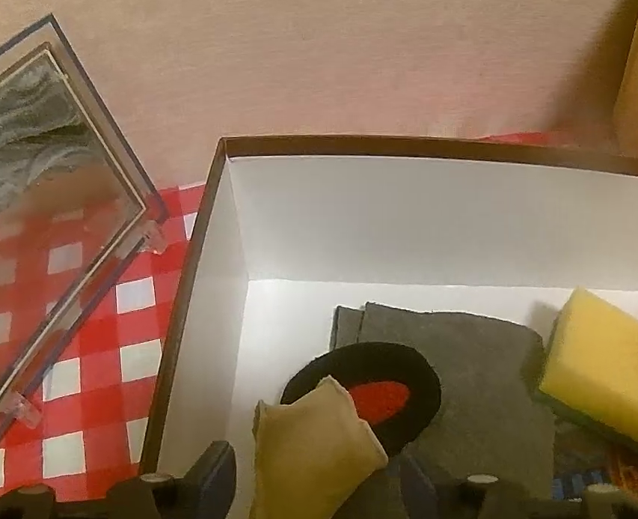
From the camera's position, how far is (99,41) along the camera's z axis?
1.175ft

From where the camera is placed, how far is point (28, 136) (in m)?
0.308

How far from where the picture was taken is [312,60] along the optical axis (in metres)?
0.414

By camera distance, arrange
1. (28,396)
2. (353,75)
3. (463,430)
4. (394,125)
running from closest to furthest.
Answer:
(463,430) → (28,396) → (353,75) → (394,125)

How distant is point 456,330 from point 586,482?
119 millimetres

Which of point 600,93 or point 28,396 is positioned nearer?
point 28,396

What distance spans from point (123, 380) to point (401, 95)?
1.027 feet

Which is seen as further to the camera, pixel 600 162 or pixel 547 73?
pixel 547 73

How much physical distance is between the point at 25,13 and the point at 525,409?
0.409 metres

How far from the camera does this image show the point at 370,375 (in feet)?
0.993

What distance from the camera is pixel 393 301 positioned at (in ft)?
1.182

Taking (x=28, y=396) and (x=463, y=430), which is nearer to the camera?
(x=463, y=430)

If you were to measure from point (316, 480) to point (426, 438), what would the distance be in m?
0.076

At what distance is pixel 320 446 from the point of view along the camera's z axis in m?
0.236

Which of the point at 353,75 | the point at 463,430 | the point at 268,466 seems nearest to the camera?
the point at 268,466

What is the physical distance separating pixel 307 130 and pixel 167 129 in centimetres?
11.5

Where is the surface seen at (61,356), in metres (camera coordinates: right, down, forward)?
(-0.171, 0.061, 0.340)

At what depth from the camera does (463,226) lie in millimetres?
328

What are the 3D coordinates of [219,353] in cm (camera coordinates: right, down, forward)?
(-5.2, 4.8, 28.4)

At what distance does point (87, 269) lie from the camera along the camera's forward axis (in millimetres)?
358

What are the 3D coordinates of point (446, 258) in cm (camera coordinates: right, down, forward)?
(8.0, -0.1, 34.9)

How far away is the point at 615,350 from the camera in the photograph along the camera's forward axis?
0.277 meters
